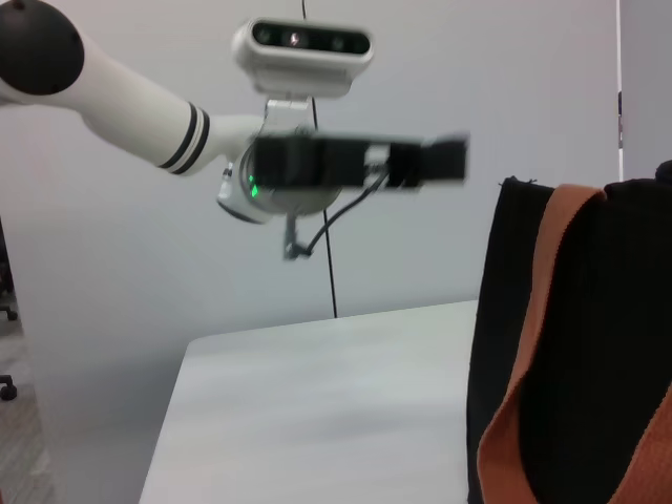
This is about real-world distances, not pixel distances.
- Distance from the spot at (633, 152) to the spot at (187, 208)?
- 58.1 centimetres
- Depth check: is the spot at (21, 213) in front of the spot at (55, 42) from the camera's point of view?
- no
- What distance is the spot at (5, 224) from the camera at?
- 80.4 centimetres
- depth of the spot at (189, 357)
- 77.8 centimetres
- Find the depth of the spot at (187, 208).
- 81.6 centimetres
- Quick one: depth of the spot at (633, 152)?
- 83.2 centimetres
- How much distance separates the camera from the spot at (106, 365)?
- 84.7 centimetres
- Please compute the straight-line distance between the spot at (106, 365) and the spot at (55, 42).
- 53.4 centimetres
